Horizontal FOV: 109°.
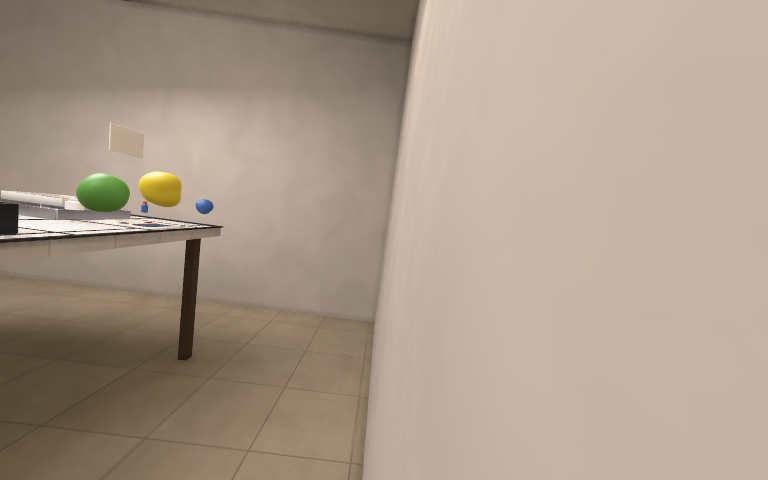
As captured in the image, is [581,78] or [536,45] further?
[536,45]

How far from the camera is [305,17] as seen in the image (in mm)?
2193

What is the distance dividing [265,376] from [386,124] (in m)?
2.061

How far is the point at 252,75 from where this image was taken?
2337mm

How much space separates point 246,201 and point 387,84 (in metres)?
1.585

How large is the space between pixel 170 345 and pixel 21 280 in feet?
6.513

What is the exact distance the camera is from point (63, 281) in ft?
8.138

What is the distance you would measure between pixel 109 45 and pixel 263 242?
2063 mm

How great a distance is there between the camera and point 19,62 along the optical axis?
232.0cm

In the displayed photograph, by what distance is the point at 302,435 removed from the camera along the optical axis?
1178mm

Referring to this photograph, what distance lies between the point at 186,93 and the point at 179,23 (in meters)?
0.561

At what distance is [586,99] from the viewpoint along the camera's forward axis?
0.076 meters

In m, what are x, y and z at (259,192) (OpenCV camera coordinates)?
(-1.092, -0.417, 2.420)

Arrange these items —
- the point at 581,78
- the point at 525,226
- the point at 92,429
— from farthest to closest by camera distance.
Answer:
the point at 92,429, the point at 525,226, the point at 581,78

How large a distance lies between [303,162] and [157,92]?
135.7cm

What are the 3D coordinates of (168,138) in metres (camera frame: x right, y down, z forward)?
(-1.858, -0.875, 2.378)

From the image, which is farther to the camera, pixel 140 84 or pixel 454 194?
pixel 140 84

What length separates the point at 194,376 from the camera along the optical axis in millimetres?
1462

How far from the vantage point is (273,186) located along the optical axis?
7.927 ft

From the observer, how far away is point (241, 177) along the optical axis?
2.408m

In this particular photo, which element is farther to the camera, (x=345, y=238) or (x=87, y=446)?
(x=345, y=238)

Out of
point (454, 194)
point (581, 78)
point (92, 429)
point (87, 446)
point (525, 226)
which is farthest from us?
point (92, 429)

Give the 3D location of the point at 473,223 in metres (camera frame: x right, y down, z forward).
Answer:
(0.051, -0.009, 0.156)
